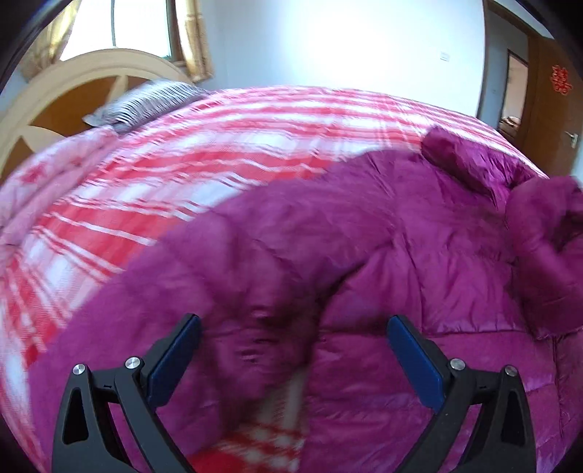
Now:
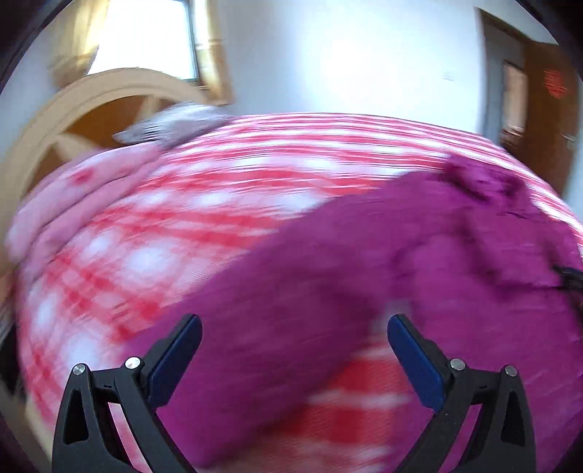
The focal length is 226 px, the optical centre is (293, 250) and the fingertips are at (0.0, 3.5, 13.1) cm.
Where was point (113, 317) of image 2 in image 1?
[31, 334]
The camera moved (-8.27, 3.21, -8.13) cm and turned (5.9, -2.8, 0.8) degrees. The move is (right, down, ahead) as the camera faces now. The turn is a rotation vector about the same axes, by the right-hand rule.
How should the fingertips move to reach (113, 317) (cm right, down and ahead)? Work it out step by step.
In image 1: (31, 334)
Lens distortion: too large to triangulate
Depth: about 18.0 cm
Right of the camera: about -19.6 cm
Down from the camera: about 7.3 cm
From the fingertips = (right, down, depth) - fingertips = (-19.6, 7.3, 18.0) - (0.0, 3.5, 13.1) = (-19.6, 3.8, 4.9) cm
Is that point where the fingertips would close? no
